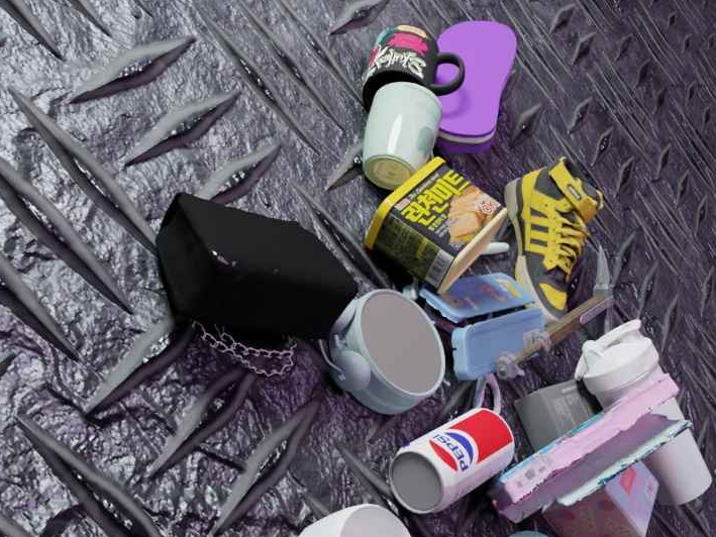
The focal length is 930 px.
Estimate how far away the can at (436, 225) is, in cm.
101.6
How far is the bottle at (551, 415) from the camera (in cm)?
113.8
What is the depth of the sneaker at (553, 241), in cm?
122.1
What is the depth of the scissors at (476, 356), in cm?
106.4
